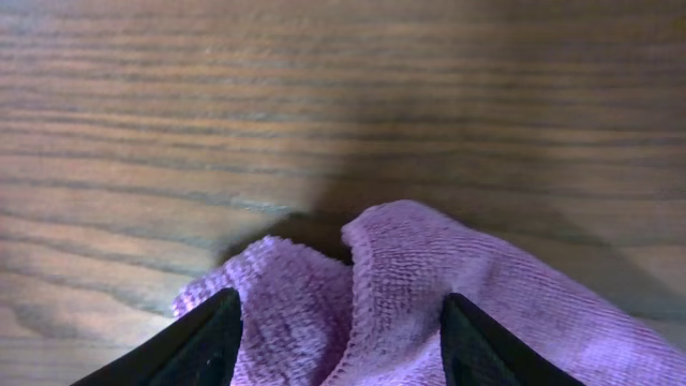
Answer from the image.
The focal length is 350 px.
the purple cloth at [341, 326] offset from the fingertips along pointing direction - 1 centimetre
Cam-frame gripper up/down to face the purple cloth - down
